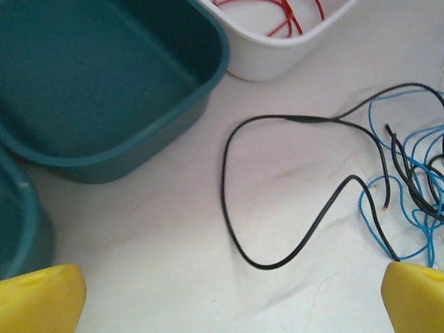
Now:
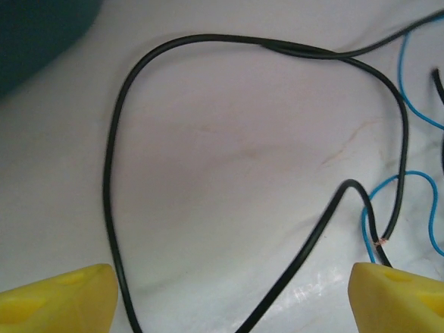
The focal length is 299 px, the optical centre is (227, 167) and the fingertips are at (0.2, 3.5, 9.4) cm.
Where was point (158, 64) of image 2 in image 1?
[241, 131]
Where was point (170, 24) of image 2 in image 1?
[239, 114]
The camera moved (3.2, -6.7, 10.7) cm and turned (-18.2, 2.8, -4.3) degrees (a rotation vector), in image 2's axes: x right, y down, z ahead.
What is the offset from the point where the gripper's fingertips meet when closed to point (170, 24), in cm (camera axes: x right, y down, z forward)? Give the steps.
Same point in image 1: (239, 114)
Lens distortion: small
Corrected for the turn = (239, 114) rotated by (18.2, -2.8, 4.3) degrees = (233, 7)
Parallax in x = 233 - 170 = 63 px
Pixels from centre = 233 - 227 = 6 px
Depth = (focal length × move right - pixels from centre × move ahead) / parallax = (299 × 3.2 - 6 × 10.7) / 63 = (956.8 - 64.2) / 63 = 892.6 / 63 = 14.2 cm
Right of the camera = (x - centre x) × depth / focal length = (170 - 227) × 14.2 / 299 = -2.7 cm
Down from the camera = (y - centre y) × depth / focal length = (24 - 167) × 14.2 / 299 = -6.8 cm
From the fingertips = (right, down, depth) - fingertips = (-2.7, -6.8, 14.2) - (0.2, 3.5, 9.4) = (-2.9, -10.3, 4.8) cm
If I closed now, would that point be between the fingertips? no
